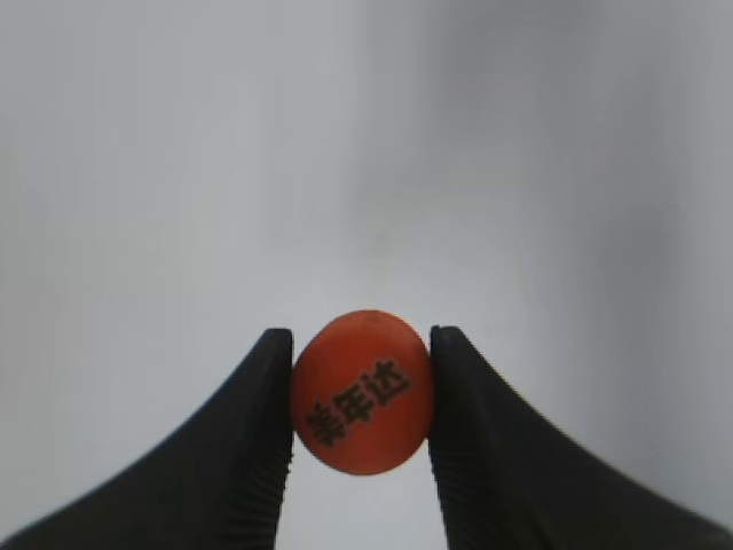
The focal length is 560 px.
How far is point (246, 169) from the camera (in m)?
0.214
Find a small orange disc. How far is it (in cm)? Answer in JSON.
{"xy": [362, 377], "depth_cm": 10.6}
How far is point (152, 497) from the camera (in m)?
0.065
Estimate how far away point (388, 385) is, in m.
0.106
